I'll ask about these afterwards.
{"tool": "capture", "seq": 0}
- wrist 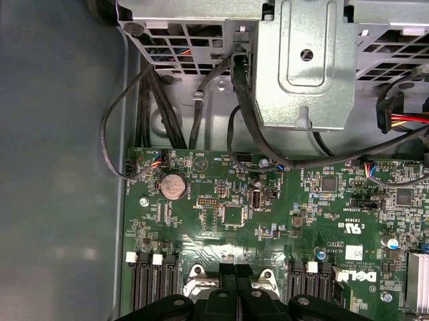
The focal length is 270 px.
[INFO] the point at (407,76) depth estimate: 19 centimeters
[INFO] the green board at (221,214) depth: 21 centimeters
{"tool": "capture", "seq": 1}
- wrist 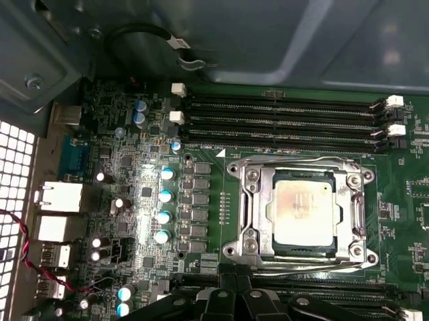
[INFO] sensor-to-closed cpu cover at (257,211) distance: 17 centimeters
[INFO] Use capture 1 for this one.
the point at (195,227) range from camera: 17 centimeters
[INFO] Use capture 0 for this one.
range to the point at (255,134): 15 centimeters
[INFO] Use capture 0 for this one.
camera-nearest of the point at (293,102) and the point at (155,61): the point at (293,102)
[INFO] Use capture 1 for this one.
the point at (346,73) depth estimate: 18 centimeters
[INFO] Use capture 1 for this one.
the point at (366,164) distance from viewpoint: 19 centimeters
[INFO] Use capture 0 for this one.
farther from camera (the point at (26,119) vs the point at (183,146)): the point at (183,146)
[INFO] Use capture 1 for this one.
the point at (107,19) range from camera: 14 centimeters
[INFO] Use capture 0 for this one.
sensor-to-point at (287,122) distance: 13 centimeters
